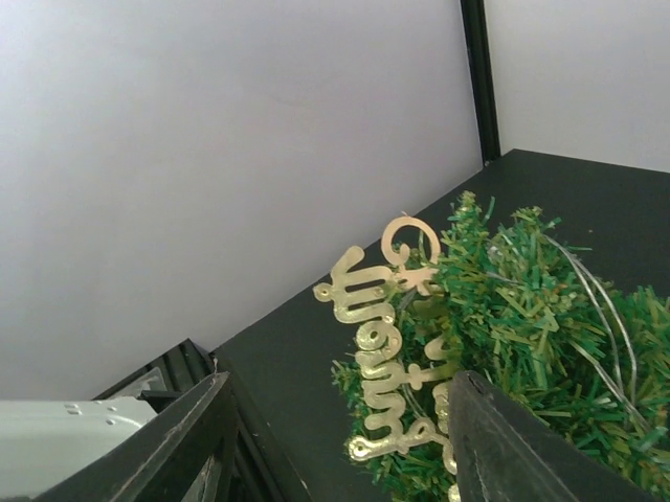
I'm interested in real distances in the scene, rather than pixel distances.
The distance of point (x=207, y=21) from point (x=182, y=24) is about 1.3 inches.
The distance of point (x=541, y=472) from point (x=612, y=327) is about 6.5 inches.
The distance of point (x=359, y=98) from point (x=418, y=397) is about 23.8 inches.
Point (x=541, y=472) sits 2.2 inches from the camera.
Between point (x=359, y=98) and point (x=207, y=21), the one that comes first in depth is point (x=207, y=21).
